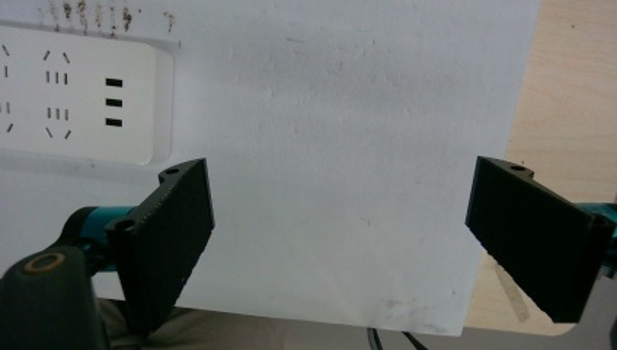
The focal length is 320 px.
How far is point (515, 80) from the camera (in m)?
0.244
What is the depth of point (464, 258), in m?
0.269
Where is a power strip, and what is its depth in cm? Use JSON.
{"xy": [86, 86], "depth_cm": 22.2}
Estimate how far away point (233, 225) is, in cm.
26.9
